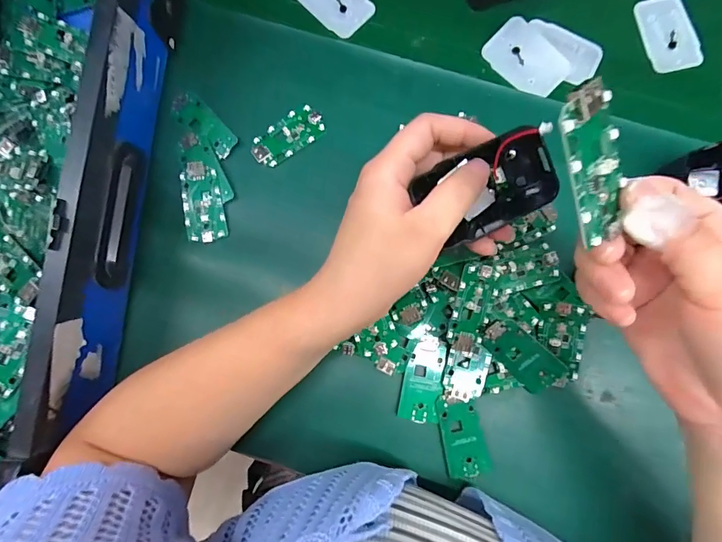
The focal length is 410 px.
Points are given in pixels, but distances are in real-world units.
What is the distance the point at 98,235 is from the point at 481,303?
272 mm

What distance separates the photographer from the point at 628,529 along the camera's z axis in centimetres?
30.6

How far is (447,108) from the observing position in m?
0.350

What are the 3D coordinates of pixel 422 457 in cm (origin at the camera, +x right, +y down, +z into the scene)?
(4.6, 13.9, 30.8)

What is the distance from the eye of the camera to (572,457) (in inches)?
13.51

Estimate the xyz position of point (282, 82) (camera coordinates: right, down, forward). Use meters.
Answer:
(-0.066, -0.158, 0.346)

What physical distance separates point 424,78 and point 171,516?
36.3cm

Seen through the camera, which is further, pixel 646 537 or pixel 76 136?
pixel 646 537

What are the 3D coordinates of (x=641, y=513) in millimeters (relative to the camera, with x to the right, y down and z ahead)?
(206, 178, 303)

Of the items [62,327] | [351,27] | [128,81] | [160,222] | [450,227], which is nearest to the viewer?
[450,227]

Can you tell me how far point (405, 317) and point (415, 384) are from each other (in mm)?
52

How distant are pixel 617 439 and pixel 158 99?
1.506 feet

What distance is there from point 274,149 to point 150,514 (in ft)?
0.875

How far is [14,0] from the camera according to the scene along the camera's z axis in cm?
33.9

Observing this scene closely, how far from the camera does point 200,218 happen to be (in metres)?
0.332

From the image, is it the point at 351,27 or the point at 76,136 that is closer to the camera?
the point at 76,136

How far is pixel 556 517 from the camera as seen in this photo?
0.338m

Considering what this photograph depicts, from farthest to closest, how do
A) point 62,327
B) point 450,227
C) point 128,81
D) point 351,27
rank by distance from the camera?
1. point 351,27
2. point 128,81
3. point 62,327
4. point 450,227

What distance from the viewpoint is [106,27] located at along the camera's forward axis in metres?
0.267

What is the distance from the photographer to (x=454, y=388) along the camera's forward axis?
0.311 metres

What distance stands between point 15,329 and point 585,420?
0.436 meters

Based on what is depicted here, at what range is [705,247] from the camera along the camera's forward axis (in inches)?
6.21
